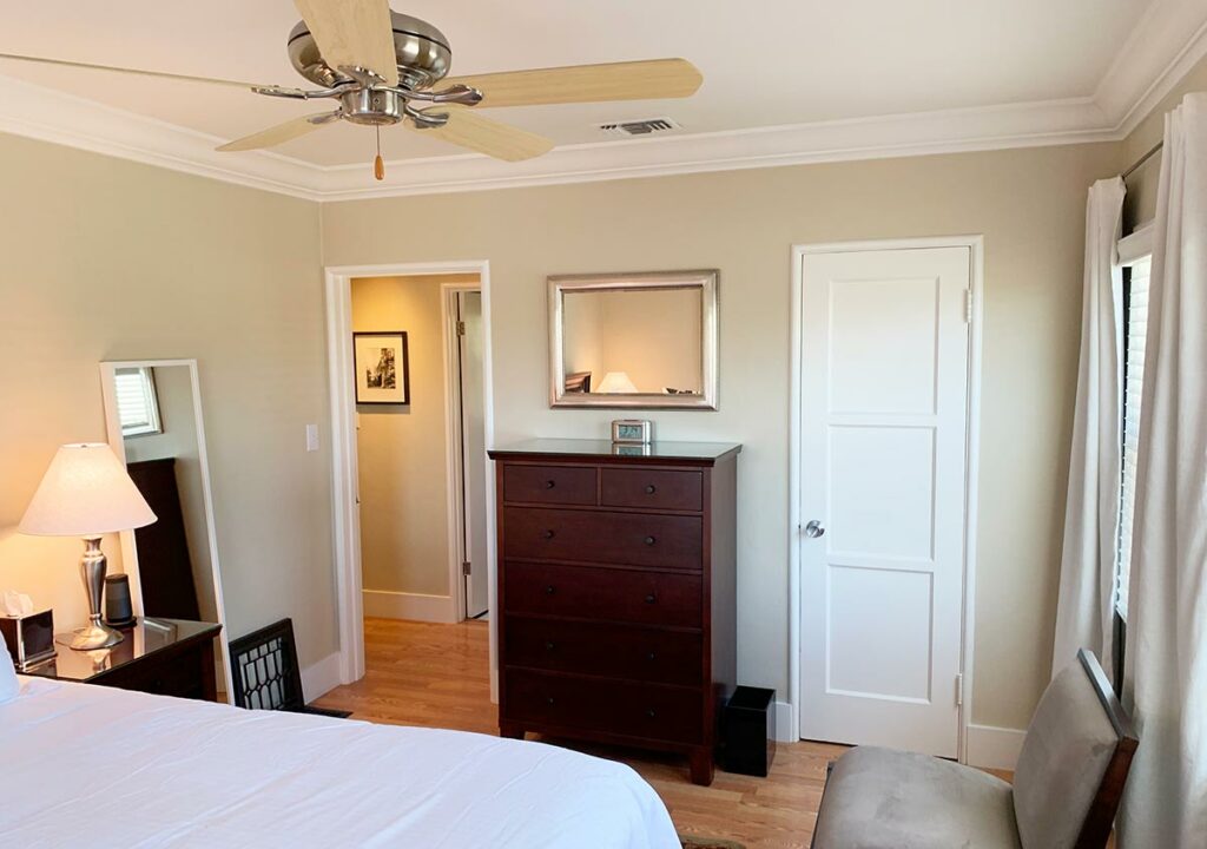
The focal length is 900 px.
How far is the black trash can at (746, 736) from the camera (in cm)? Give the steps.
Edge pixels: (747, 686), (746, 775)
Actual size ≈ 34.8 cm
Apparent size = √((747 − 746)² + (775 − 686)²) = 89 px
Depth = focal length × actual size / apparent size = 900 × 34.8 / 89 = 351.9 cm
